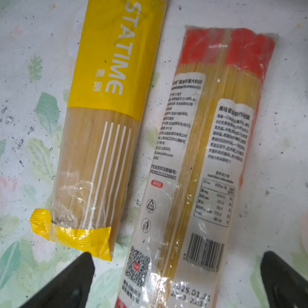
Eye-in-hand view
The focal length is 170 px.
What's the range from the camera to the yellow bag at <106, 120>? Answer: 16.8 cm
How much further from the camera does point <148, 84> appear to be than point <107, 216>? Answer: 3.2 cm
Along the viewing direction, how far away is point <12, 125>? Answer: 24.4 cm
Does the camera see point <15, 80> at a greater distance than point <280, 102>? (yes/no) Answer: Yes
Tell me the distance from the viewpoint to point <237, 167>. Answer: 13.0 cm
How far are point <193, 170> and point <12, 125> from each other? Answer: 23.6 cm
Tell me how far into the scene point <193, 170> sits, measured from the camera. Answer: 13.8 cm
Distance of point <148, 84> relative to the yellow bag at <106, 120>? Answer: 5.8 cm
